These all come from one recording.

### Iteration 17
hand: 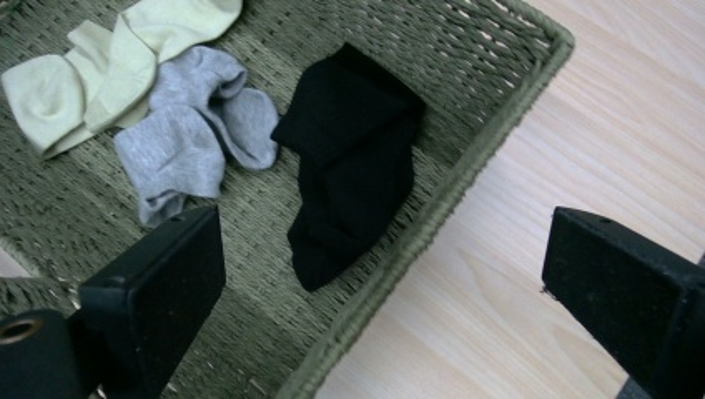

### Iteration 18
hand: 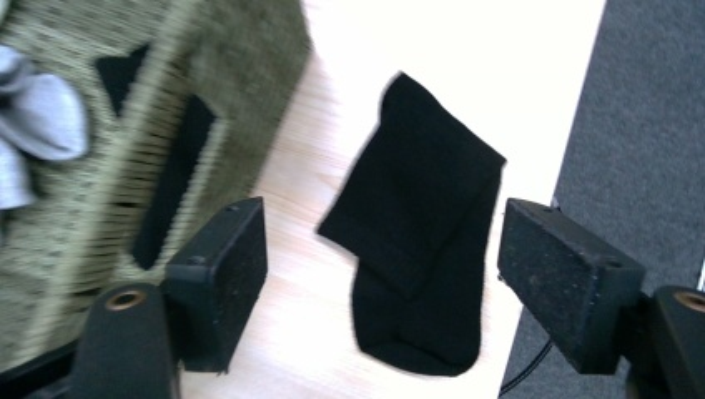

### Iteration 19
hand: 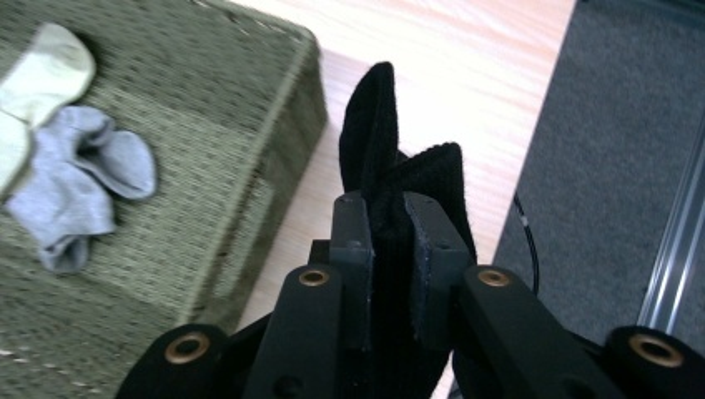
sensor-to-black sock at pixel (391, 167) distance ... 13.1 cm
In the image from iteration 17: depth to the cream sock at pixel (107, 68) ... 28.2 cm
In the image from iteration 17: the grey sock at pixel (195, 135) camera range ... 25.6 cm
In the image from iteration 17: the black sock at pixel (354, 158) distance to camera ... 24.1 cm
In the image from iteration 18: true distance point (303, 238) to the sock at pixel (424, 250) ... 7.6 cm
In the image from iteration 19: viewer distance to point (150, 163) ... 31.2 cm
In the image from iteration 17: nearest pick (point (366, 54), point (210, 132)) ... point (210, 132)
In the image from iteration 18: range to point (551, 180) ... 22.5 cm
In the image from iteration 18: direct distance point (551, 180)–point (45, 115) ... 33.2 cm
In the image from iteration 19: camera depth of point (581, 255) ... 93.1 cm
